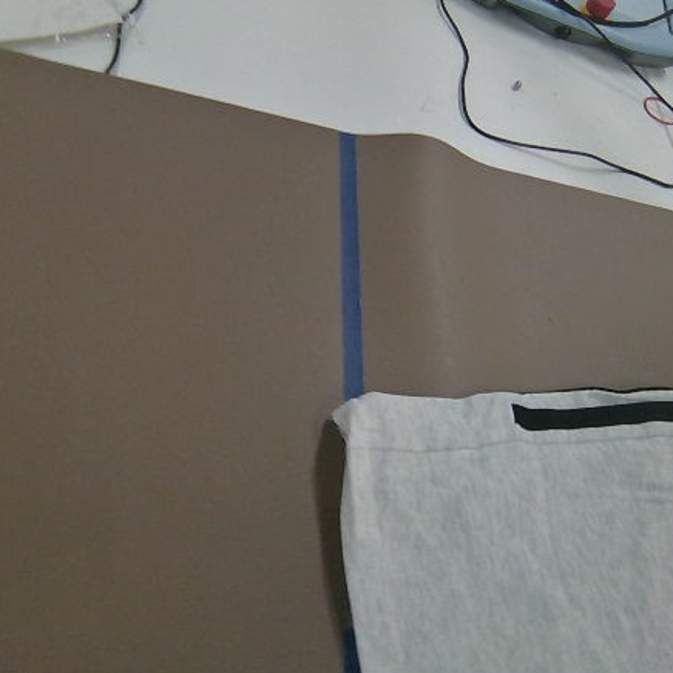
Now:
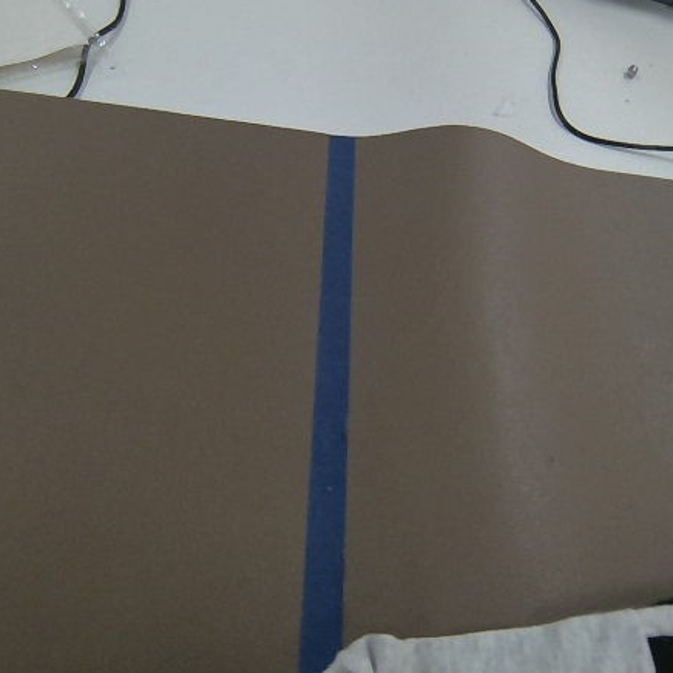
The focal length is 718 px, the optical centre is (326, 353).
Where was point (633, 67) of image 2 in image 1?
[518, 81]
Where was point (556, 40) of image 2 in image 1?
[466, 55]
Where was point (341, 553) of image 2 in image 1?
[365, 364]
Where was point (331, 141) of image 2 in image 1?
[340, 136]
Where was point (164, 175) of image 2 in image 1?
[245, 150]
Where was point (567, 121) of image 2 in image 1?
[471, 121]
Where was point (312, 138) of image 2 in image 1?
[330, 132]
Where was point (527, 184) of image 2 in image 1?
[456, 174]
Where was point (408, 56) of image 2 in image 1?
[360, 57]
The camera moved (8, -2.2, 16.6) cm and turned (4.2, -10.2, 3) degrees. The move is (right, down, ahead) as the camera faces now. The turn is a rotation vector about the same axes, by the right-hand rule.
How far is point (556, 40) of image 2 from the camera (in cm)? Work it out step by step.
Same point in image 1: (466, 55)
Lens distortion: small
Without the rotation = (466, 55) rotated by (-4.2, 10.2, -3) degrees = (584, 92)
Shift in y = 92 − 40 = 52 px
Pixels from centre = 92 − 353 = -261 px
Depth = (focal length × move down − pixels from centre × move ahead) ÷ shift = (718 × (-2.2) − (-261) × 16.6) ÷ 52 = (-1579.6 − (-4332.6)) ÷ 52 = 2753 ÷ 52 = 52.9 cm
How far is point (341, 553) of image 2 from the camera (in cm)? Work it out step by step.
Same point in image 1: (365, 364)
Lens distortion: small
Without the rotation = (365, 364) rotated by (-4.2, 10.2, -3) degrees = (498, 412)
Shift in x = 498 − 341 = 157 px
Pixels from centre = 498 − 326 = 172 px
Depth = (focal length × move right − pixels from centre × move ahead) ÷ shift = (718 × 8 − 172 × 16.6) ÷ 157 = (5744 − 2855.2) ÷ 157 = 2888.8 ÷ 157 = 18.4 cm
